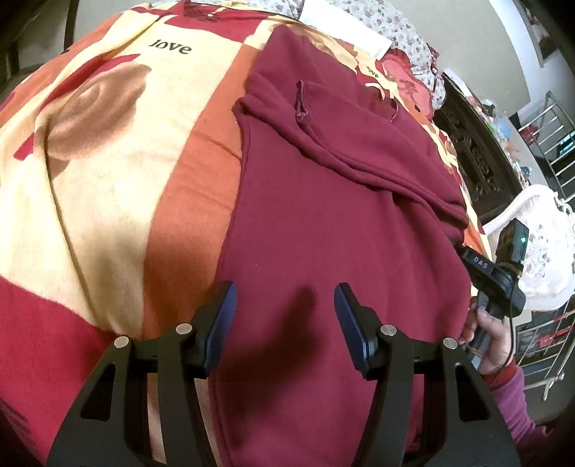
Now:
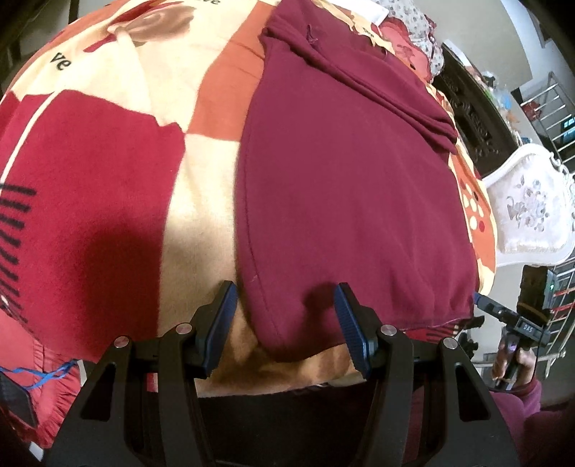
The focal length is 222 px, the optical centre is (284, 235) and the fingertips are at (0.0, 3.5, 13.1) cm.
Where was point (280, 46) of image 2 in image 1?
[262, 130]
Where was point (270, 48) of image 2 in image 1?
[247, 139]
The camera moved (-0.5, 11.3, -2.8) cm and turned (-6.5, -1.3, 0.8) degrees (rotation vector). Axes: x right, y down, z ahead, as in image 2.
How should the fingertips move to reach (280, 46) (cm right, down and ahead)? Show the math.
Same point in image 1: (262, 130)
Lens distortion: too large to triangulate
Depth by eye ≈ 18.9 cm
Right of the camera ≈ -0.5 cm
Down from the camera ≈ -21.9 cm
Offset = (right, down, depth) - fingertips = (-0.5, -21.9, 18.9) - (0.0, 3.5, 13.1) = (-0.5, -25.4, 5.8) cm
Between the fingers? no
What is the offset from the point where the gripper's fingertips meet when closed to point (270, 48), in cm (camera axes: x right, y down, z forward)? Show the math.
Same point in image 1: (247, 139)
Lens distortion: too large to triangulate
Depth by eye ≈ 18.3 cm
Right of the camera ≈ -1.6 cm
Down from the camera ≈ -20.9 cm
Offset = (right, down, depth) - fingertips = (-1.6, -20.9, 18.3) - (0.0, 3.5, 13.1) = (-1.6, -24.4, 5.2) cm
Between the fingers? no
